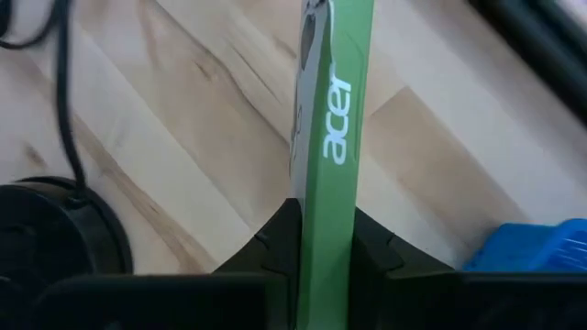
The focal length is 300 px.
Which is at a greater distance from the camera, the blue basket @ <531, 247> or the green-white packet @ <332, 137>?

the blue basket

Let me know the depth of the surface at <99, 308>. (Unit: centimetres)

3.4cm

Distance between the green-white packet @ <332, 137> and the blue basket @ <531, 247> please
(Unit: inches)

5.0in

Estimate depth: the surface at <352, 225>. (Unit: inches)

3.2in

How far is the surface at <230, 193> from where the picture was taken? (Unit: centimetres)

19.7cm

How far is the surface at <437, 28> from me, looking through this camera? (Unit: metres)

0.171m

